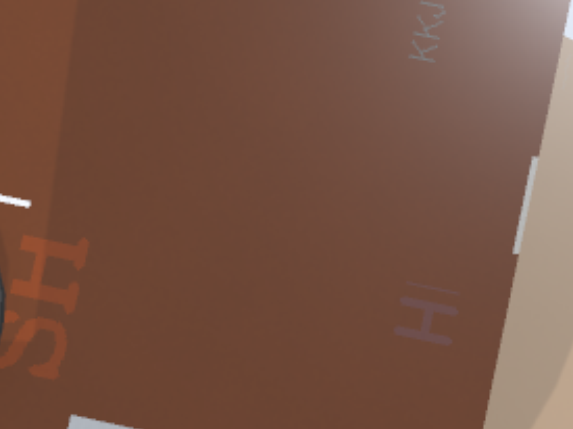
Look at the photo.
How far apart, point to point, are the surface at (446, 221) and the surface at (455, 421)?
About 2.4 centimetres
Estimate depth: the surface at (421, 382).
About 14.6 centimetres
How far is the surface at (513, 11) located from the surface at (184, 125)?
About 4.1 centimetres
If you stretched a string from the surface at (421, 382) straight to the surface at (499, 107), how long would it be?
About 3.4 centimetres
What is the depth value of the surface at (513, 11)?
About 15.3 centimetres
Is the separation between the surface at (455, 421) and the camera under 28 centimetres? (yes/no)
Yes
